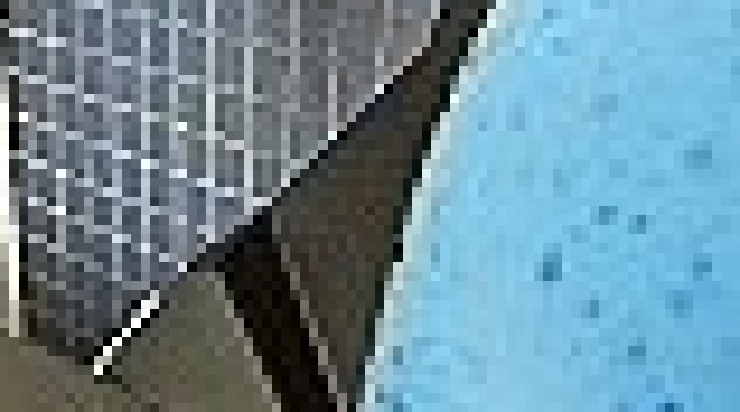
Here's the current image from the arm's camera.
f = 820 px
(1) In three-dimensional space, how far apart are the spot at 135,220 and the spot at 42,201?
Solution: Around 189 millimeters.
(2) What's the distance between the spot at 238,23 and the spot at 14,210?
Solution: Around 515 millimeters.
(3) What's the camera depth reading for the spot at 201,51?
Solution: Around 864 millimeters.
(4) Okay, the spot at 117,369 versus the spot at 14,210: which one's closer to the camera?
Solution: The spot at 117,369.
(5) Based on this photo, what's the distance between the spot at 229,60 and the spot at 117,369?
Solution: Around 369 millimeters.
(6) Which is farther from the spot the photo was taken from, the spot at 135,220 or the spot at 229,60?
Solution: The spot at 135,220.
